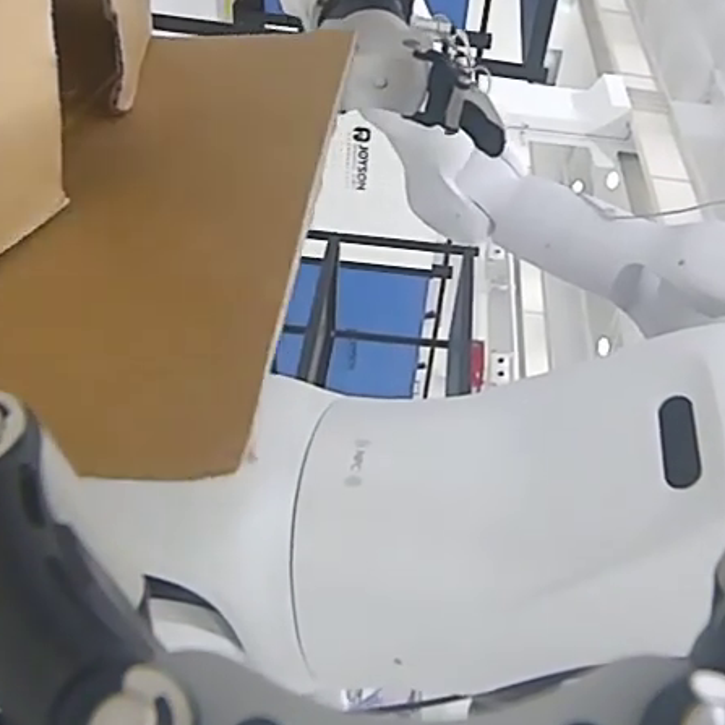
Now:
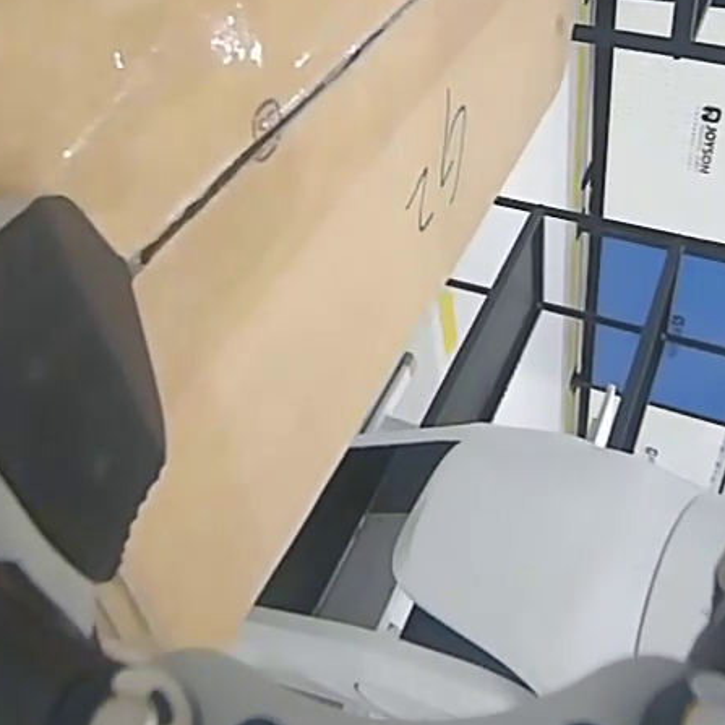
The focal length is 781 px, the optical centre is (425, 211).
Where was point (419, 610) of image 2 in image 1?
hidden
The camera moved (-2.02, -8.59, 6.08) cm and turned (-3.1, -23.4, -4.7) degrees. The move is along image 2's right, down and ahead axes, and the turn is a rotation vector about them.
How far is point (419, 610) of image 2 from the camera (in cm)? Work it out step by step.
In image 1: hidden, so can't triangulate
Depth by eye ≈ 58.2 cm
